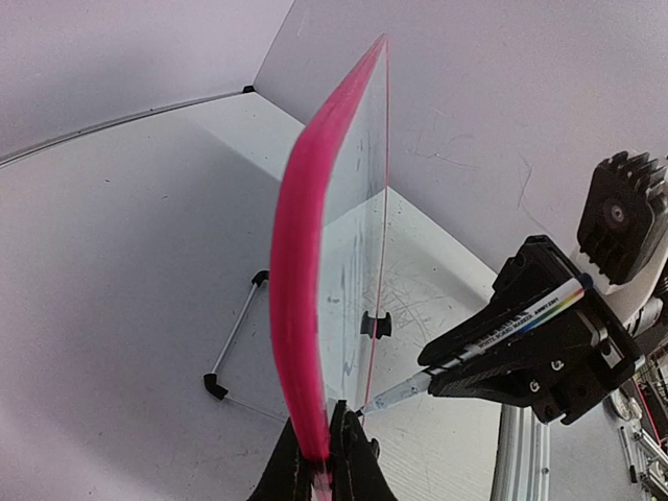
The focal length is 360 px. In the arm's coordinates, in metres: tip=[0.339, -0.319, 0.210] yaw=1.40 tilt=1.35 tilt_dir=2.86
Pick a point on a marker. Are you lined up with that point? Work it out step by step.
Marker: pixel (569, 292)
Where the gripper would land if it went straight down: (204, 499)
Error right in the picture ≈ 0.108 m
Error up in the picture ≈ 0.055 m
Picture right, in the arm's axes = (cos(yaw), sin(yaw)) = (cos(1.40), sin(1.40)) = (0.170, 0.985)
Picture up, in the arm's axes = (-sin(yaw), cos(yaw)) = (-0.985, 0.170)
Move = error right * picture right + error up * picture up = 0.108 * (0.170, 0.985) + 0.055 * (-0.985, 0.170) = (-0.036, 0.116) m
New position = tip + move = (0.339, -0.319) + (-0.036, 0.116) = (0.303, -0.203) m
Length of the move = sqrt((-0.036)^2 + 0.116^2) = 0.121 m
Lined up (within 0.02 m)? 0.121 >= 0.02, so no
